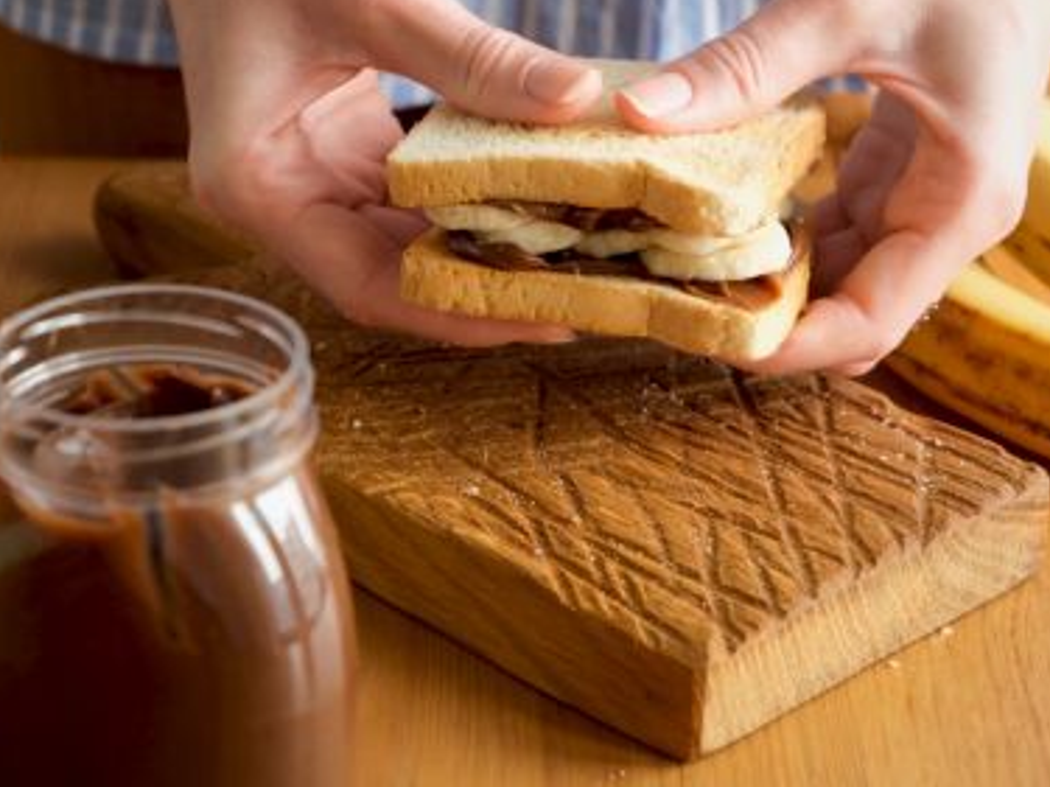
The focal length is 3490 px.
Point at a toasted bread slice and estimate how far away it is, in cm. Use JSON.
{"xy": [611, 161], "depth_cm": 102.1}
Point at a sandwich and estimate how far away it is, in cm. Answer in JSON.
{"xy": [611, 225], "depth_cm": 104.4}
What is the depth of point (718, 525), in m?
0.988
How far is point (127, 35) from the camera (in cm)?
130.4
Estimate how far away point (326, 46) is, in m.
1.054
